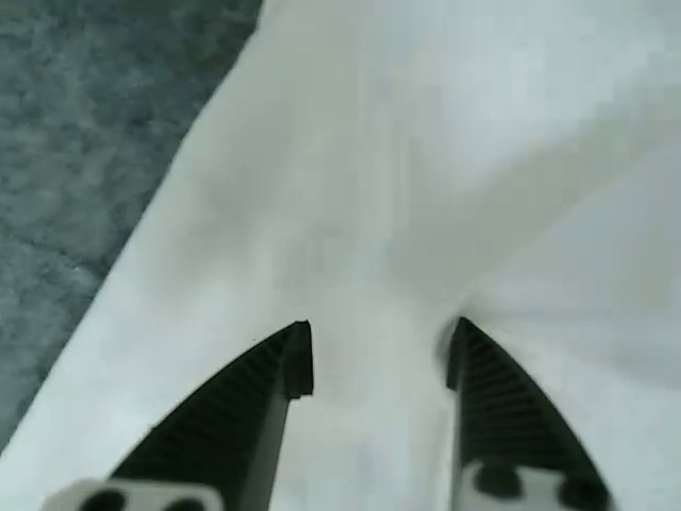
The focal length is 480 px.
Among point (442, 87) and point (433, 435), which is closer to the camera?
point (442, 87)

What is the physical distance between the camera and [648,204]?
0.456 ft

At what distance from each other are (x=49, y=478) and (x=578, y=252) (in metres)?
0.193

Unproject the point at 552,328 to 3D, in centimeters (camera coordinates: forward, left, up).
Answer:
(15.0, -6.6, -2.2)

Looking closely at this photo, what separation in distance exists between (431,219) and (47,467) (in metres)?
0.157

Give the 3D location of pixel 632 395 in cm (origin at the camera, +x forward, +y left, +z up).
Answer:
(15.4, -9.4, -4.5)

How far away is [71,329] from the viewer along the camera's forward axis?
155 millimetres

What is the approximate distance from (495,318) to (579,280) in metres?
0.027

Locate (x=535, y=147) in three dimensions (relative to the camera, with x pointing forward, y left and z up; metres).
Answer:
(0.136, -0.056, 0.031)

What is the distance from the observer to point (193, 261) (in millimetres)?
148

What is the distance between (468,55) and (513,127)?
0.076ft

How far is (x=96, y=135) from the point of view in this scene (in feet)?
0.457

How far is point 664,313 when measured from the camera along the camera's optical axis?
147 mm

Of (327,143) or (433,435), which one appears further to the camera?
(433,435)

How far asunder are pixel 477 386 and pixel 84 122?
0.127 metres

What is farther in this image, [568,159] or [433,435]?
[433,435]

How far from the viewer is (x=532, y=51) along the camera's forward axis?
130 mm

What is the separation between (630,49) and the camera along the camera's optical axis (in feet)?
0.423

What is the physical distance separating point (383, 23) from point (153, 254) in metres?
0.094

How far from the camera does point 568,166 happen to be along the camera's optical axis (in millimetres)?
137

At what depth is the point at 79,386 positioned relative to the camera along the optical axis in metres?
0.159
